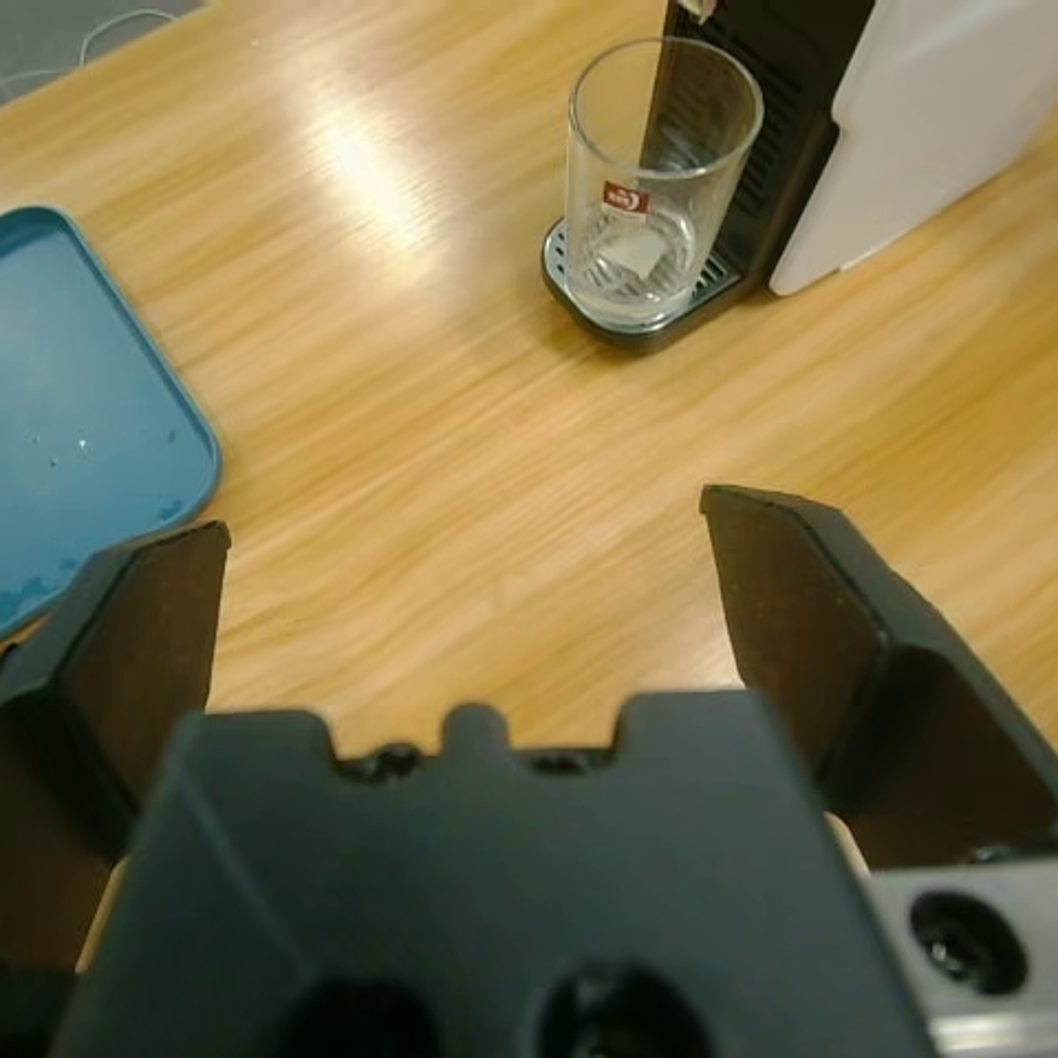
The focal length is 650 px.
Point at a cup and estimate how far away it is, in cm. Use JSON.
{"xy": [662, 109], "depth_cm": 28.9}
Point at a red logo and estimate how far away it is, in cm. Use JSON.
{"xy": [629, 199], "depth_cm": 24.9}
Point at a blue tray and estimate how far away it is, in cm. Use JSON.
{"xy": [12, 428], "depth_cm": 34.6}
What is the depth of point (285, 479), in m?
0.329
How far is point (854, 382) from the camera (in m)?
0.324
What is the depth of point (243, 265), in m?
0.372
